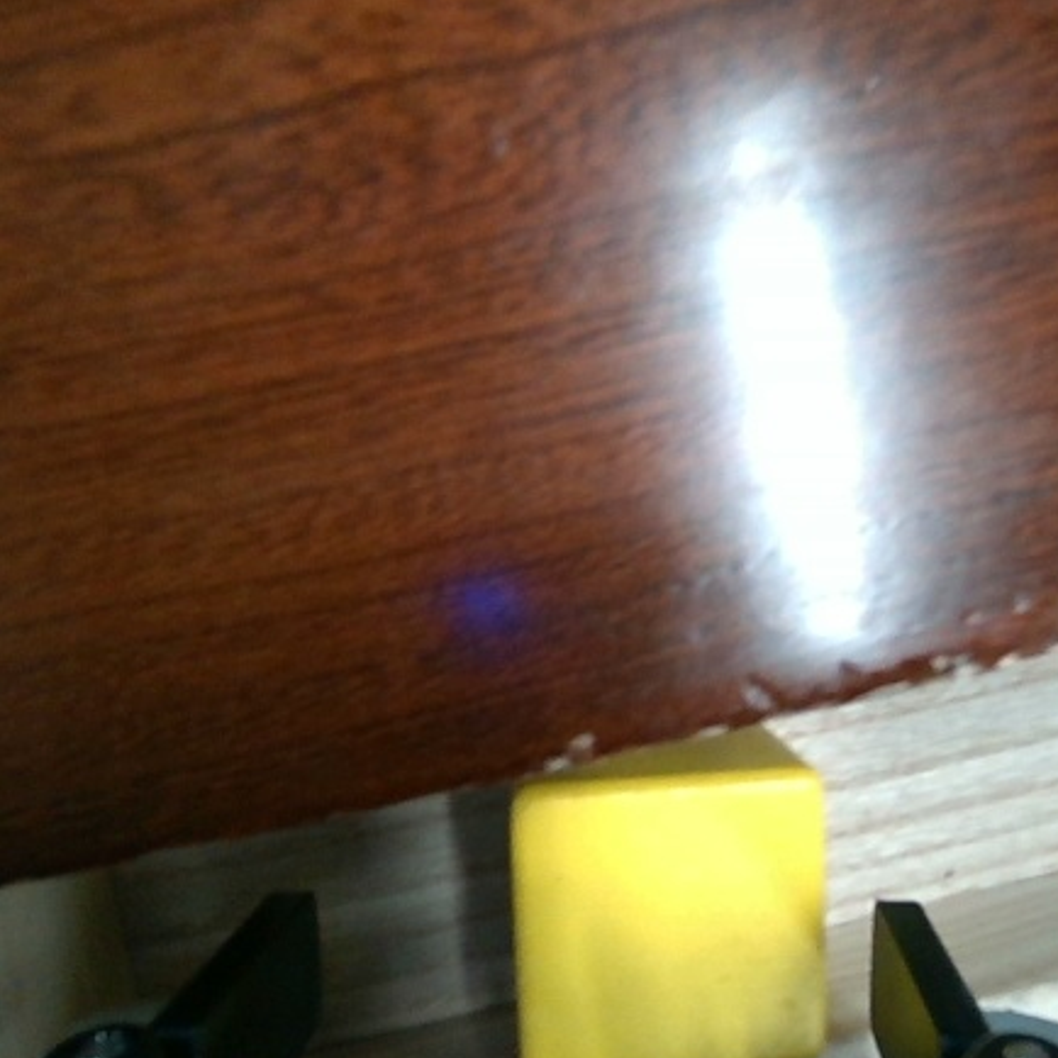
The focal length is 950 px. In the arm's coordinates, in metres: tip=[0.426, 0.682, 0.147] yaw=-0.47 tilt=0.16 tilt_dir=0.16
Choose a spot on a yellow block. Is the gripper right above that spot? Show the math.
Yellow block: at (669, 861)
Spot straight below the gripper: (604, 922)
Error right in the image ≈ 0.008 m
Error up in the image ≈ 0.017 m
Image right, in the arm's axes = (cos(yaw), sin(yaw)) = (cos(-0.47), sin(-0.47)) = (0.892, -0.453)
Image up, in the arm's axes = (-sin(yaw), cos(yaw)) = (0.453, 0.892)
Move = error right * image right + error up * image up = 0.008 * (0.892, -0.453) + 0.017 * (0.453, 0.892) = (0.015, 0.012) m
New position = tip + move = (0.426, 0.682) + (0.015, 0.012) = (0.441, 0.694) m
Distance to move = sqrt(0.015^2 + 0.012^2) = 0.019 m
Lined up (within 0.02 m)? 0.019 < 0.02, so yes
